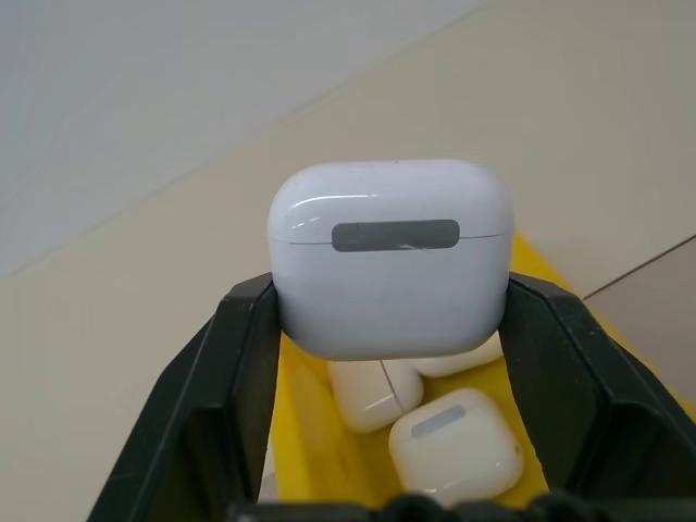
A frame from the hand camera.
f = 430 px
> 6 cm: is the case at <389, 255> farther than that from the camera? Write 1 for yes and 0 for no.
1
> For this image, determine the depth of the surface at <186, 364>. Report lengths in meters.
0.066 m
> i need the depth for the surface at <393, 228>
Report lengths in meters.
0.081 m
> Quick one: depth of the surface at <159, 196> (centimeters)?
50.3 cm
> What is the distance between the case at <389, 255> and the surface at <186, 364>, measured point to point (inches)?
1.6 in
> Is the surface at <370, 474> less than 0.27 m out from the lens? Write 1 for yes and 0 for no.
1
